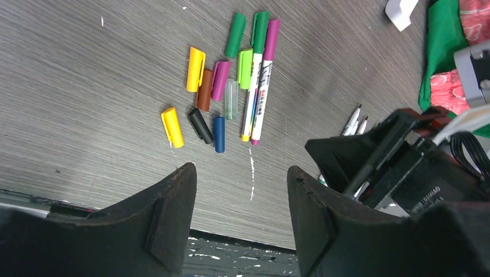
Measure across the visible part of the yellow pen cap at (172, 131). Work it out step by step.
Actual size ≈ 4.2 cm
Edge pixels: (167, 109), (177, 147)
Apparent size = √((177 - 167)² + (147 - 109)²) = 39 px
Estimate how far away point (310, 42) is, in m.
0.296
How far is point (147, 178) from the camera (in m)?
0.268
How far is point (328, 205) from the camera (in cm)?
8.4
